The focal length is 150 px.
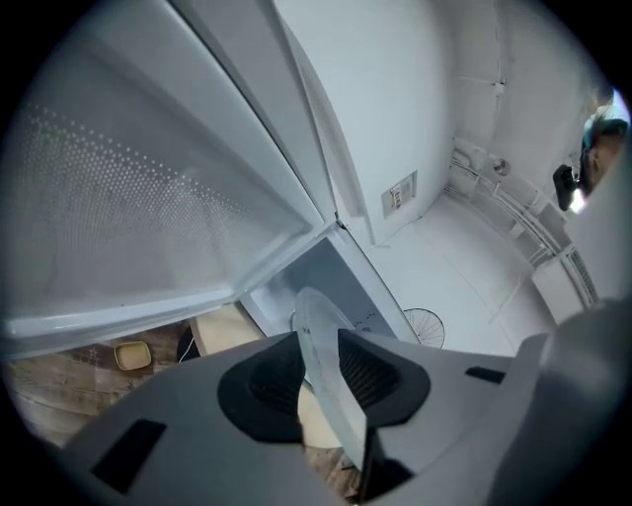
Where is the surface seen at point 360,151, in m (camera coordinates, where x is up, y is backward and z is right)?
(0.794, -0.971, 0.320)

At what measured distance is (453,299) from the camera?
1.429 m

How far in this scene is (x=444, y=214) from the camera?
6.061 ft

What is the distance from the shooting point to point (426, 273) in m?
1.708

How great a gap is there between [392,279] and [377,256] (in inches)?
15.44

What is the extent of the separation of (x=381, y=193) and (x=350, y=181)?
0.361 metres

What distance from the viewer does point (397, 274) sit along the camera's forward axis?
1.861 metres

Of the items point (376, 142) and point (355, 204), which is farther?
point (355, 204)

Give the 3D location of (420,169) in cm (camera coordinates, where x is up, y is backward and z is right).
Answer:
(98.7, -135.6, 115.0)

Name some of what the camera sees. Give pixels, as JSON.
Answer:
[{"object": "plate", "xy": [330, 394]}]

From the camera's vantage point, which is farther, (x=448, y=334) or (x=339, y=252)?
(x=448, y=334)

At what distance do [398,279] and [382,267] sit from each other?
270mm

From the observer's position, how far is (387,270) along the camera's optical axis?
1936 mm

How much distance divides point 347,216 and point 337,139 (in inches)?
33.67

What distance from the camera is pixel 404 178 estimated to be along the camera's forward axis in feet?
4.485

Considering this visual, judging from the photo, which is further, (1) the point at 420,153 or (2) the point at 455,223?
(2) the point at 455,223

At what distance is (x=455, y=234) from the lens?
168.5cm

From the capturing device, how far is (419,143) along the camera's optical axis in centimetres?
108.3
